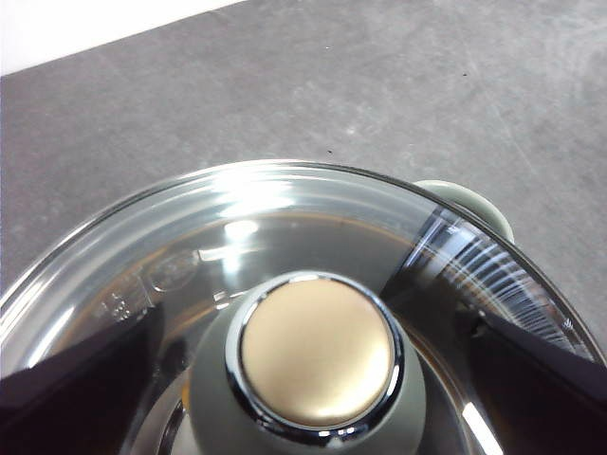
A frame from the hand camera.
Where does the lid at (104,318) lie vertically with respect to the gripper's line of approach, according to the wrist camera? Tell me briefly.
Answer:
0.029m down.
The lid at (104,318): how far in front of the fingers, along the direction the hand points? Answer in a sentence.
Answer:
That'd be 0.045m.
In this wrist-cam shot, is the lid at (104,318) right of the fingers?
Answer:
No.
